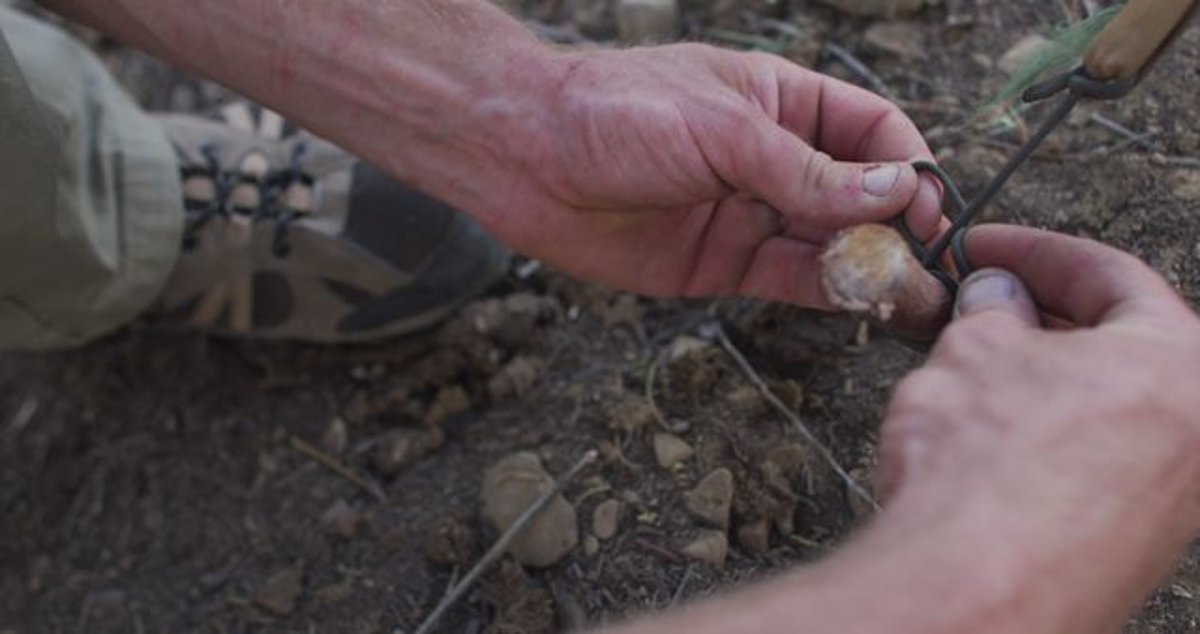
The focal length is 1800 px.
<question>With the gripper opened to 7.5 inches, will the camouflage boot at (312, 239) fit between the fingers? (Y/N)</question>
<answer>Y</answer>
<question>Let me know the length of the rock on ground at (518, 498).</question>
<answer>2.1 inches</answer>
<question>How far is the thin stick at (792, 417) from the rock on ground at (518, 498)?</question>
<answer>5.2 inches</answer>
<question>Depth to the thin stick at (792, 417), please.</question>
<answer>32.5 inches</answer>
